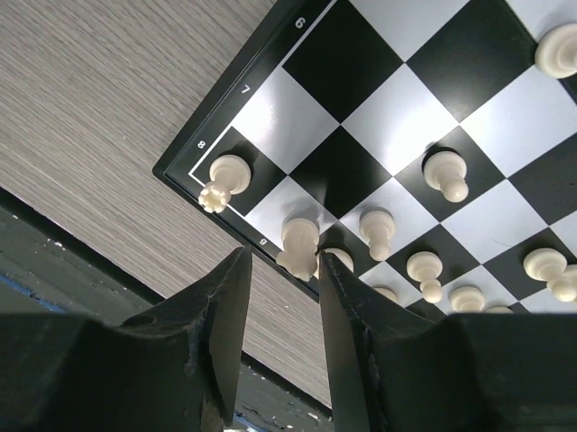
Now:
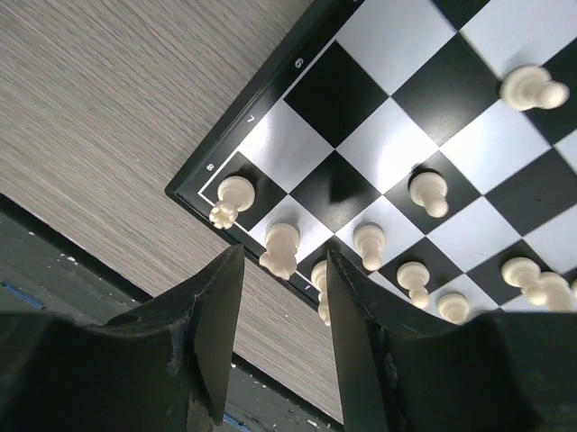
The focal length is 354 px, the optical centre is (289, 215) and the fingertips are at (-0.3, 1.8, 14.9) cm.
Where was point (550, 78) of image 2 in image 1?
out of view
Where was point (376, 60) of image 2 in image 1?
[389, 19]
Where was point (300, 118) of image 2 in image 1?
[301, 88]
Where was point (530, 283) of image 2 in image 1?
[556, 276]
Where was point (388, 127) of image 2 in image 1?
[401, 99]
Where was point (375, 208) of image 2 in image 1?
[384, 191]
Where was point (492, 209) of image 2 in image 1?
[517, 193]
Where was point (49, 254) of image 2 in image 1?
[34, 238]
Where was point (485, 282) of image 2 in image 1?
[504, 274]
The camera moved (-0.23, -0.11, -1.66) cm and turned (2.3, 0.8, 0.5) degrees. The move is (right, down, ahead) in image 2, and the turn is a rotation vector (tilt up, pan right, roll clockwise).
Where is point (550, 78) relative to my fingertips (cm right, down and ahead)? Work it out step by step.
Same point in image 1: out of view, so can't triangulate
Depth ≈ 13.3 cm
Right of the camera = (x - centre x) * depth / focal length = (550 - 289) * 13.3 / 354 = 9.8 cm
Down from the camera = (y - centre y) * depth / focal length = (78 - 215) * 13.3 / 354 = -5.1 cm
Offset = (right, down, depth) - fingertips = (9.8, -5.1, 13.3) - (-0.3, 1.8, 14.9) = (10.1, -6.9, -1.6) cm
Between the fingers? no
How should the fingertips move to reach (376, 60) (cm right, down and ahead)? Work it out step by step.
Same point in image 1: (389, 19)
Lens distortion: small
Without the rotation = (389, 19) rotated by (-2.3, -0.8, -0.5) degrees = (380, 37)
Parallax in y = 37 - 60 = -23 px
Pixels from centre = 37 - 215 = -178 px
Depth = (focal length * move down - pixels from centre * move ahead) / parallax = (354 * (-0.11) - (-178) * (-1.66)) / (-23) = (-38.94 - 295.48) / (-23) = -334.42 / (-23) = 14.5 cm
Right of the camera = (x - centre x) * depth / focal length = (376 - 289) * 14.5 / 354 = 3.6 cm
Down from the camera = (y - centre y) * depth / focal length = (60 - 215) * 14.5 / 354 = -6.3 cm
Offset = (right, down, depth) - fingertips = (3.6, -6.3, 14.5) - (-0.3, 1.8, 14.9) = (3.9, -8.1, -0.4) cm
Between the fingers? no
